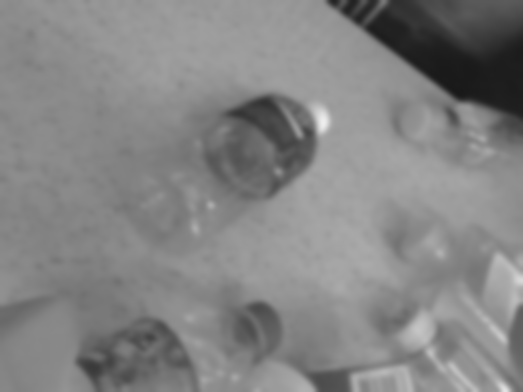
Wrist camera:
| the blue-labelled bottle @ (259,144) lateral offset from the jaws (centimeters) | left by 2 |
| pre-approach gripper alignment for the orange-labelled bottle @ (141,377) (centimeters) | left by 6; down by 8 |
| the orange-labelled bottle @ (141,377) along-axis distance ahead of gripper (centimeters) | 5 |
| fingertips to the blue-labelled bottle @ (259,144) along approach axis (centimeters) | 17 |
